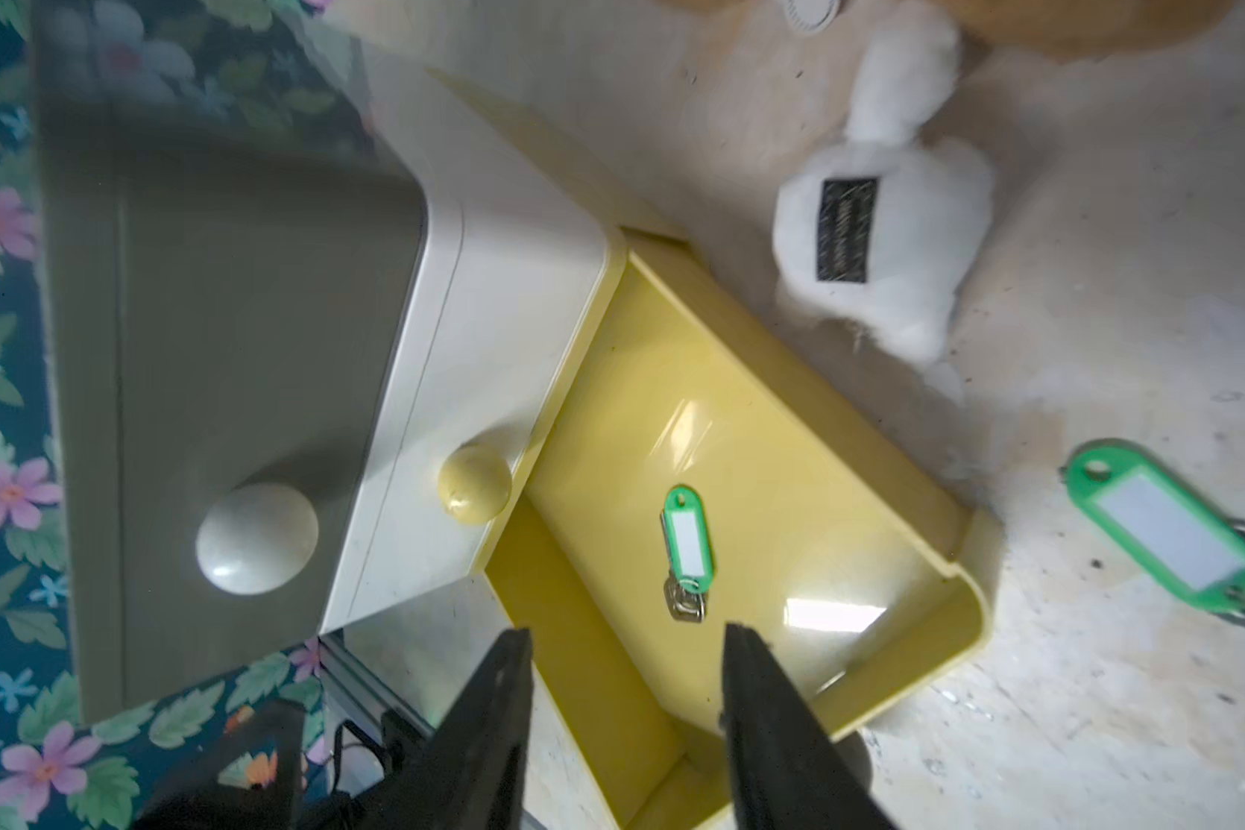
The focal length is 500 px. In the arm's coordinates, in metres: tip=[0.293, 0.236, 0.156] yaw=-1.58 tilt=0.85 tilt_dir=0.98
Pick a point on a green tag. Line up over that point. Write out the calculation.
Green tag: at (1129, 496)
Where the gripper would land: (864, 500)
Offset right in the picture ≈ 0.073 m
Offset up in the picture ≈ 0.016 m
Picture right, in the arm's axes = (cos(yaw), sin(yaw)) = (cos(-1.58), sin(-1.58)) = (-0.009, -1.000)
Picture up, in the arm's axes = (-sin(yaw), cos(yaw)) = (1.000, -0.009)
Move = offset right · picture right + offset up · picture up = 0.073 · (-0.009, -1.000) + 0.016 · (1.000, -0.009) = (0.015, -0.073) m
Target = tip + move = (0.293, 0.236) + (0.015, -0.073) = (0.308, 0.163) m
Length of the move = √(0.015² + (-0.073)²) = 0.075 m
Lined up already (within 0.02 m)? 0.075 ≥ 0.02, so no
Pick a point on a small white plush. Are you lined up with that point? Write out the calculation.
Small white plush: at (925, 212)
Where the gripper would land: (864, 500)
Offset right in the picture ≈ 0.026 m
Offset up in the picture ≈ 0.094 m
Picture right, in the arm's axes = (cos(yaw), sin(yaw)) = (cos(-1.58), sin(-1.58)) = (-0.009, -1.000)
Picture up, in the arm's axes = (-sin(yaw), cos(yaw)) = (1.000, -0.009)
Move = offset right · picture right + offset up · picture up = 0.026 · (-0.009, -1.000) + 0.094 · (1.000, -0.009) = (0.094, -0.027) m
Target = tip + move = (0.293, 0.236) + (0.094, -0.027) = (0.387, 0.209) m
Length of the move = √(0.094² + (-0.027)²) = 0.098 m
Lined up (within 0.02 m)? 0.098 ≥ 0.02, so no
